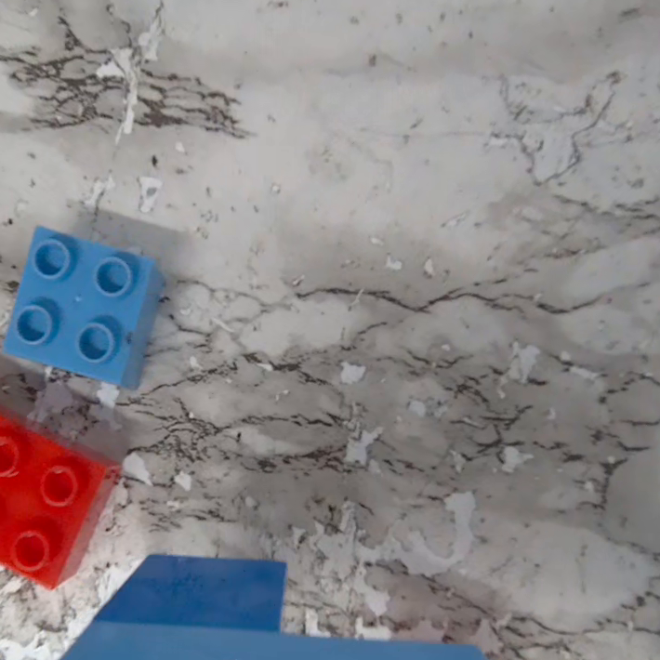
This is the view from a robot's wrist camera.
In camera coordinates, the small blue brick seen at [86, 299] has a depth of 16.0 cm.
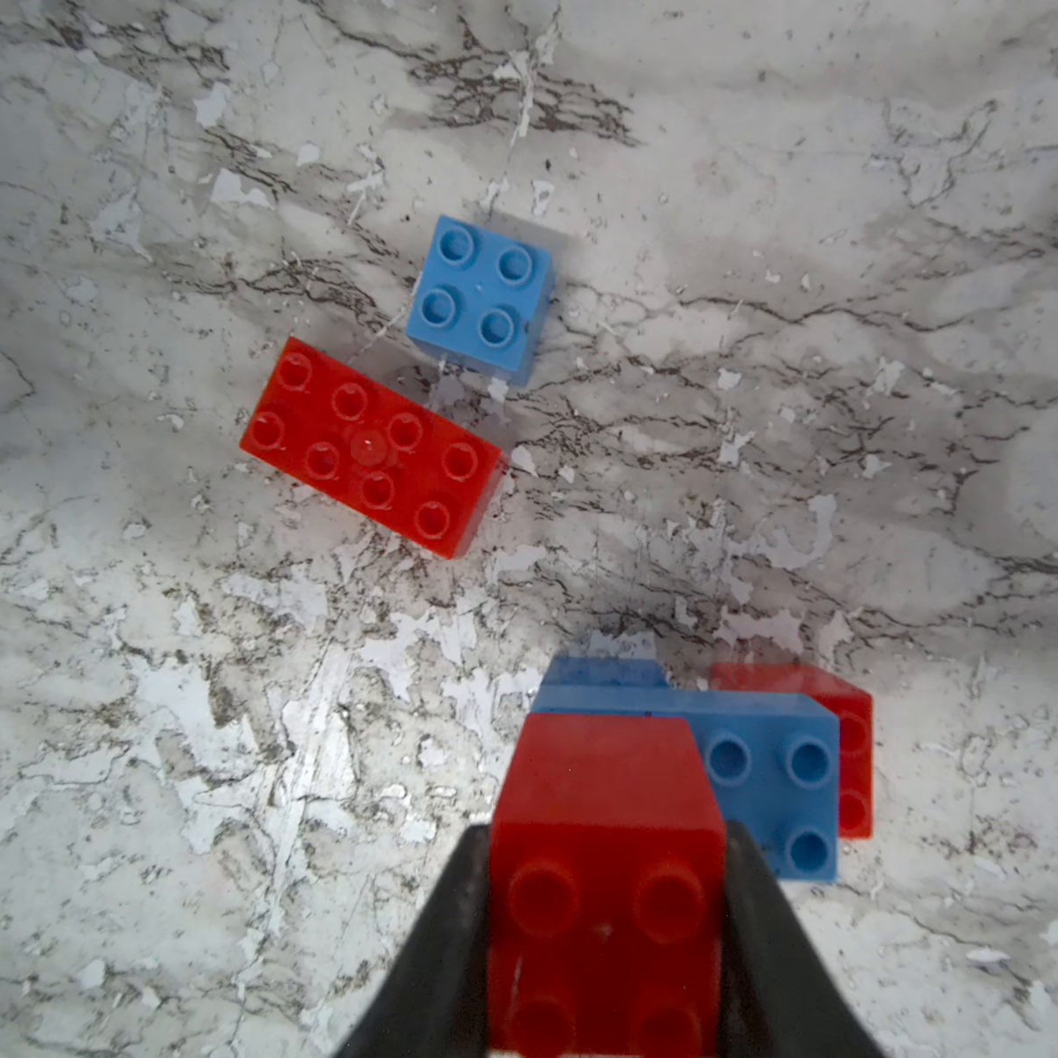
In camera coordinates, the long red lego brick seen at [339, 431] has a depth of 16.1 cm.
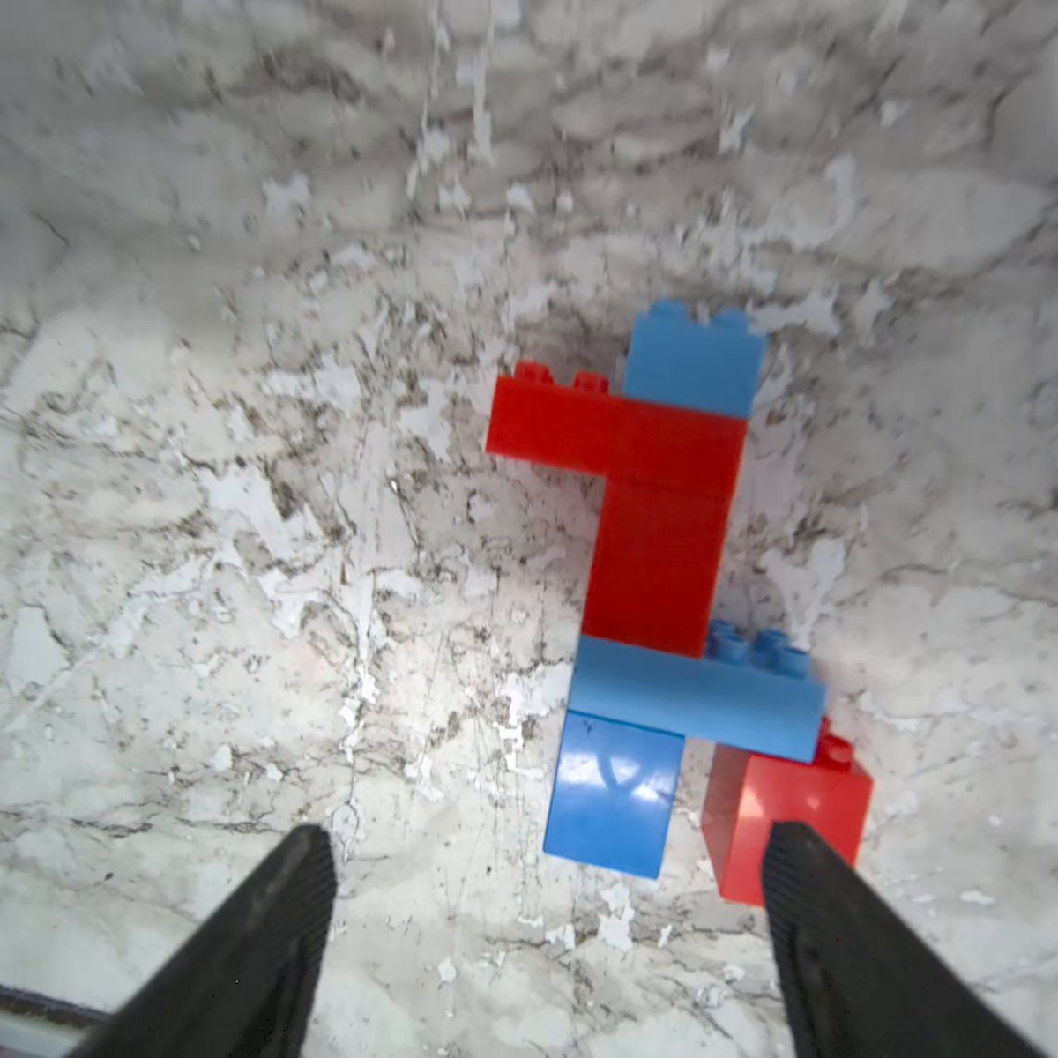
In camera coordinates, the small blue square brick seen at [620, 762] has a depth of 13.9 cm.
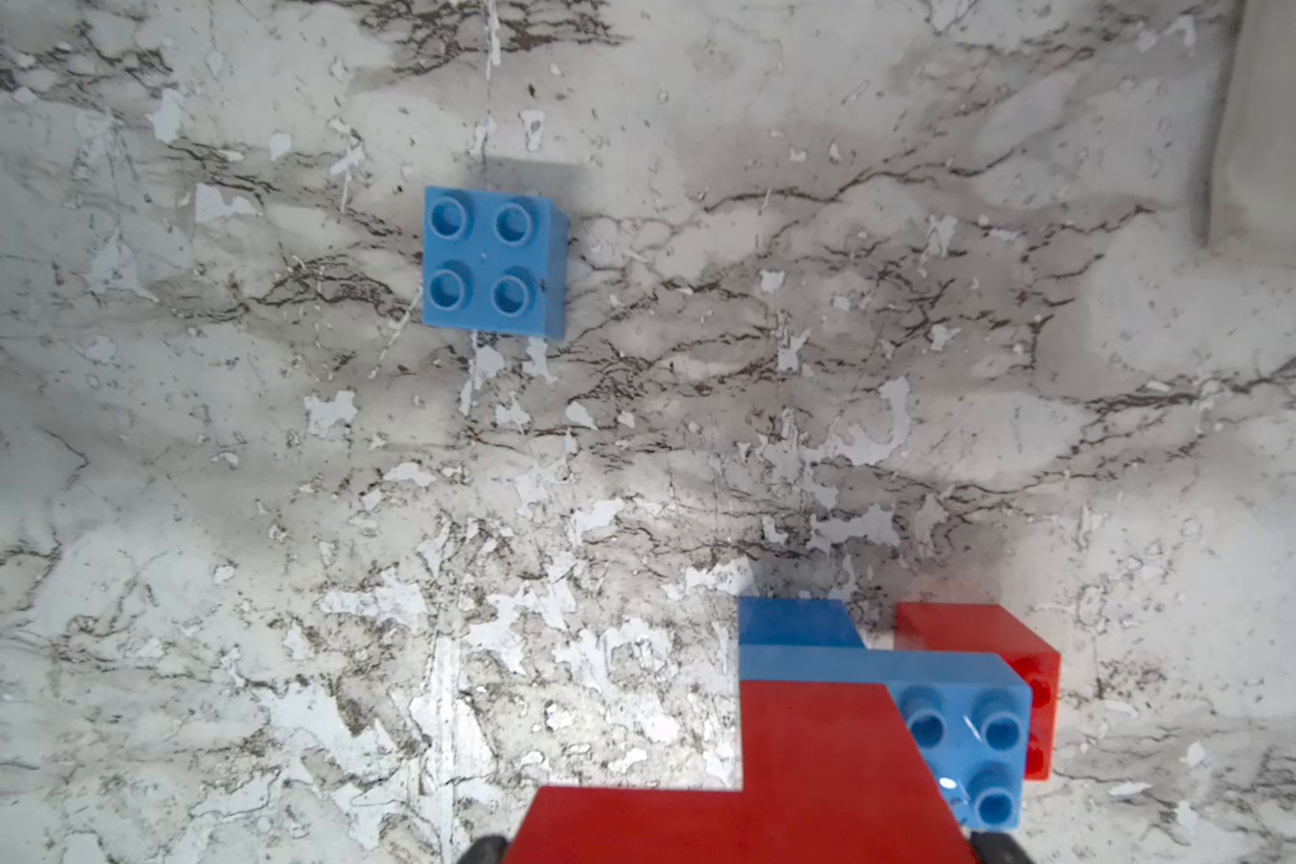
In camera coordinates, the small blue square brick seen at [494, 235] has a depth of 16.7 cm.
